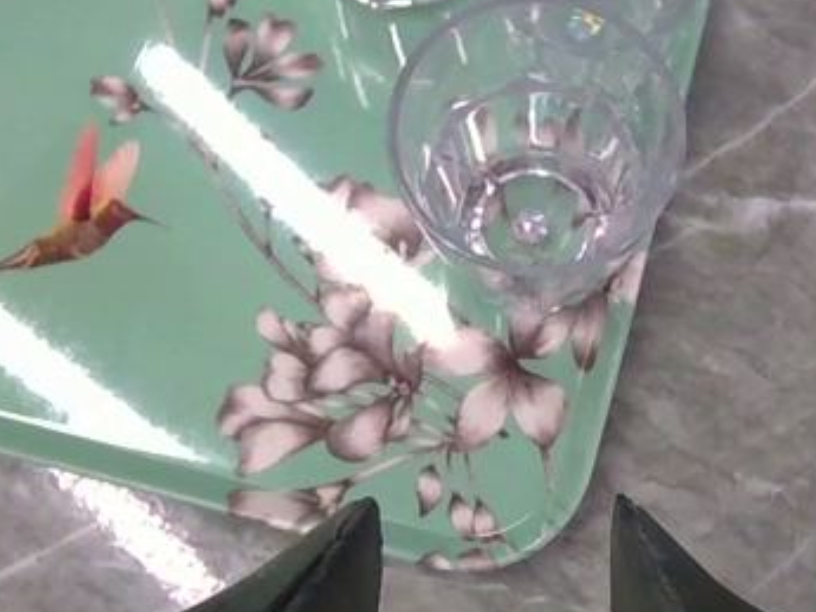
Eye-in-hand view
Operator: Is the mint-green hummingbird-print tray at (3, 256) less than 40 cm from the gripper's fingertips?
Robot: yes
